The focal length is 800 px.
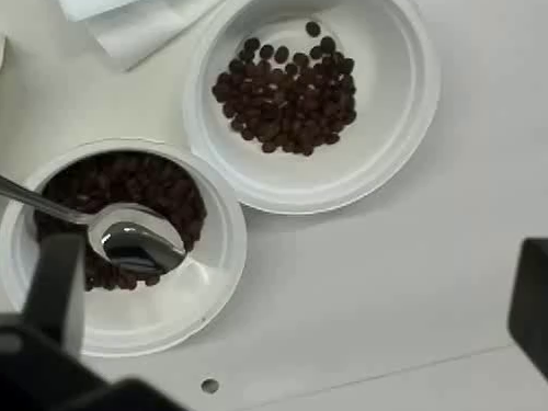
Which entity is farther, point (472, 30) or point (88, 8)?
point (472, 30)

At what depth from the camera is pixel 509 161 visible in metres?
0.60

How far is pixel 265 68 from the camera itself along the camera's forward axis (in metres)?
0.52

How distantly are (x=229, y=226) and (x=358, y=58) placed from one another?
0.446ft

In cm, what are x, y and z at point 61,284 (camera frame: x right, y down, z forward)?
(-3.6, 1.3, 13.2)

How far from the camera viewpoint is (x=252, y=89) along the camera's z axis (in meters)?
0.52

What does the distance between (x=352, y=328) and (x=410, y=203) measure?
109mm

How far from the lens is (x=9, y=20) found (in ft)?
1.51

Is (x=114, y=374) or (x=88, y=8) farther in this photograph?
(x=114, y=374)

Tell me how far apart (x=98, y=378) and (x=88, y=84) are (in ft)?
1.35

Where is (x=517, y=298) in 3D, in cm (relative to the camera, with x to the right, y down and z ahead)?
(4.7, 1.8, 17.0)

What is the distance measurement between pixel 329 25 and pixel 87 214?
194 millimetres

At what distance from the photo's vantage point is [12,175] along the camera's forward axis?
0.51 meters

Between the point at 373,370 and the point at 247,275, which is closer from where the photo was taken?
the point at 247,275

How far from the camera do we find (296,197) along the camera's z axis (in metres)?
0.52

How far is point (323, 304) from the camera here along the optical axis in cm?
61.7

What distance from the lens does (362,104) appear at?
537 millimetres
